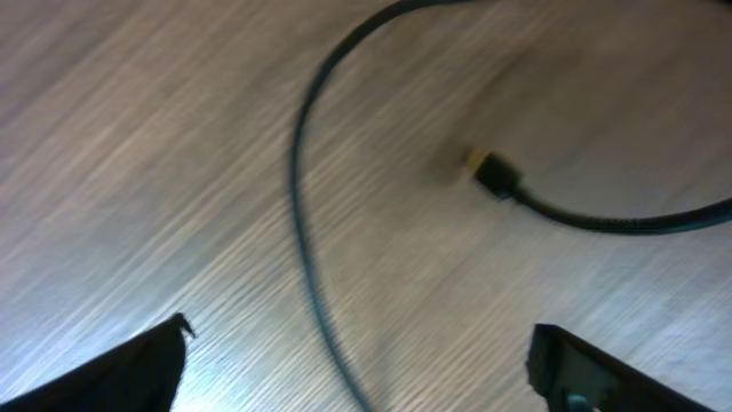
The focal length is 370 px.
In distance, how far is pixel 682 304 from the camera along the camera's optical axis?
0.582 ft

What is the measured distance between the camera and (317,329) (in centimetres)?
18.1

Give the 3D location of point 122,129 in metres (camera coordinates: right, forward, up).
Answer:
(-0.119, 0.183, 0.037)

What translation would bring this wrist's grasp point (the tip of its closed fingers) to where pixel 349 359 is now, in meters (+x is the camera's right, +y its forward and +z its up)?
(-0.006, 0.086, -0.041)

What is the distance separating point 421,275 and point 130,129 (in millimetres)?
160

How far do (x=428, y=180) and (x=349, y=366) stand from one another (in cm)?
9.9

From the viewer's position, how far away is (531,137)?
17.8 centimetres

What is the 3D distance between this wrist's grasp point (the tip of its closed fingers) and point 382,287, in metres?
0.086

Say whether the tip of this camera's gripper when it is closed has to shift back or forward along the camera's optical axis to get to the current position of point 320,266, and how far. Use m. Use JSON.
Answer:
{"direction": "forward", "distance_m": 0.086}

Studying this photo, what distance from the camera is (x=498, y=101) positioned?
179 millimetres

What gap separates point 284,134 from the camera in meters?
0.181

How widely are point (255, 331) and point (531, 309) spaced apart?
13.5 cm

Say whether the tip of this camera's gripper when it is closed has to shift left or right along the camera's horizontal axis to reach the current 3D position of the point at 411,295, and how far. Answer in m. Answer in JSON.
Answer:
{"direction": "right", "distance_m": 0.024}

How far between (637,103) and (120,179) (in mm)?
255

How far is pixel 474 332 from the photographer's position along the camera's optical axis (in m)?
0.180

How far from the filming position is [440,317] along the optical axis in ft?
0.590

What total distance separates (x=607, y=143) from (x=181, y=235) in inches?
8.37

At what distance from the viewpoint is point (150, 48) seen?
0.598 feet

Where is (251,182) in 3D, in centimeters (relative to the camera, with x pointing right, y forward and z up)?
(-5.4, 18.1, 1.1)

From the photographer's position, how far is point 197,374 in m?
0.182

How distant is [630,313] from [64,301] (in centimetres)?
27.9

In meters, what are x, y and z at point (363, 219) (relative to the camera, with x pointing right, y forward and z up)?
(0.000, 0.180, -0.007)
